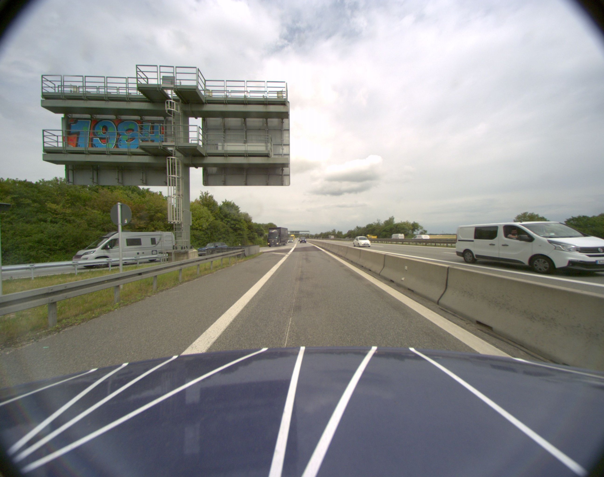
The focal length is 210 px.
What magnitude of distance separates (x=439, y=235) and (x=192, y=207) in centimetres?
3309

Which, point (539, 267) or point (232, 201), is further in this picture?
point (232, 201)

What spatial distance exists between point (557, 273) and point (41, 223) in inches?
1391

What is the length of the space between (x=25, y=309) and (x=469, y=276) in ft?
39.0

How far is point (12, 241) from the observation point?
1612cm

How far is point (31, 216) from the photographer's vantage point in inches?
740

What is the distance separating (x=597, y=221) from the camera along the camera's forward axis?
63.6 metres

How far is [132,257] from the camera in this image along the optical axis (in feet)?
50.8

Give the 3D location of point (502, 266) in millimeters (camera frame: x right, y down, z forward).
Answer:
(8363, 1073, 8883)

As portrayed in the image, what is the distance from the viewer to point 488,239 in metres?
9.44

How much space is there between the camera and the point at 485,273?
8.60 m

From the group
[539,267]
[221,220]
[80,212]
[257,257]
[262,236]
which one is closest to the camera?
[539,267]

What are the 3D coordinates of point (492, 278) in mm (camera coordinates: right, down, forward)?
(6883, 1356, 7692)

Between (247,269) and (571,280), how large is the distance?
12.6m

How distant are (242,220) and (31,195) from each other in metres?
25.7

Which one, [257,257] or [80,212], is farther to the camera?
[80,212]

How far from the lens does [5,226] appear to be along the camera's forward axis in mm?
16166

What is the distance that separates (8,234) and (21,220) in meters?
3.24

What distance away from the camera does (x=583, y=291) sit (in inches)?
227

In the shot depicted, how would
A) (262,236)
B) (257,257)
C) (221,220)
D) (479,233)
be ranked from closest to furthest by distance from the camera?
1. (479,233)
2. (257,257)
3. (221,220)
4. (262,236)

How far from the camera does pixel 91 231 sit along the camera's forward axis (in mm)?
21489

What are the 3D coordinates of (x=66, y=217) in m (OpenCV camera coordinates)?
(-23.73, -2.37, 21.31)
